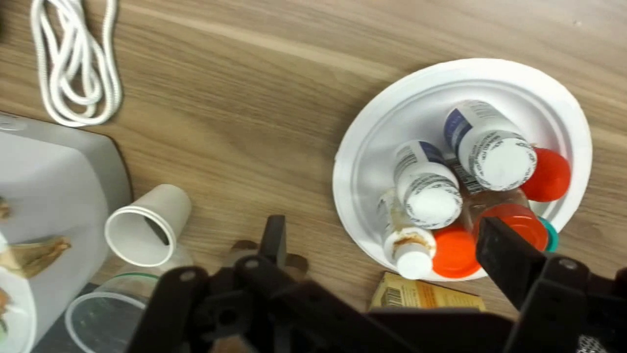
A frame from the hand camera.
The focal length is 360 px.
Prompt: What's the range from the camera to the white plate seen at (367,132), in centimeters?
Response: 30.8

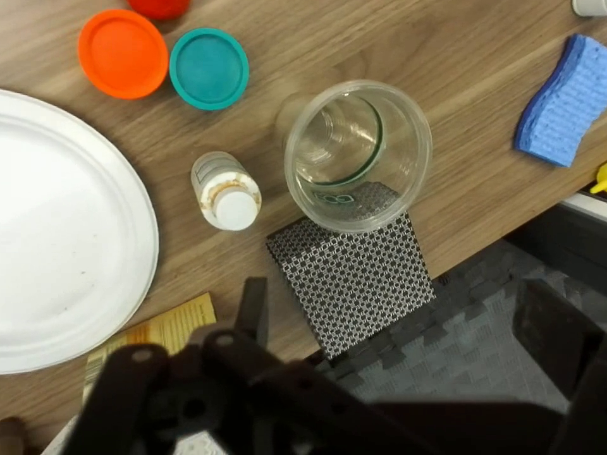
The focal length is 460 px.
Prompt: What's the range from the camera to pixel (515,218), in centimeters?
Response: 49.5

